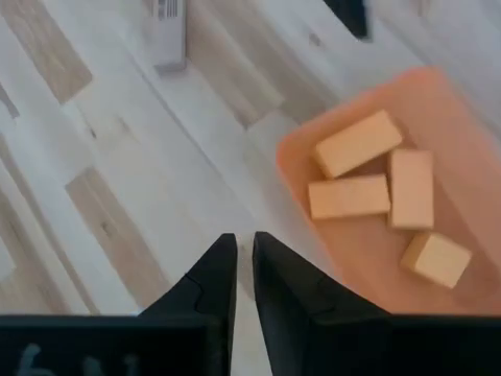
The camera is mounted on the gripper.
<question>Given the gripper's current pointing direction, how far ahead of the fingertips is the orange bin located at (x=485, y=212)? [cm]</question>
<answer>14.9 centimeters</answer>
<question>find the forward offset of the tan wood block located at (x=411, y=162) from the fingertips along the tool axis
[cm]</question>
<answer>16.6 centimeters</answer>
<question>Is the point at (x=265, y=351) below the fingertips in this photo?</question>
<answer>yes</answer>
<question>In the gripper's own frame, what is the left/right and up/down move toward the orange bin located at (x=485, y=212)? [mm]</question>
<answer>right 208 millimeters and down 54 millimeters</answer>
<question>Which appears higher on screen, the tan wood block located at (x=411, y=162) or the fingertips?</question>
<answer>the tan wood block located at (x=411, y=162)</answer>
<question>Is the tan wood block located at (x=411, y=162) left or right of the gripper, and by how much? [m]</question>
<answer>right 0.149 meters</answer>
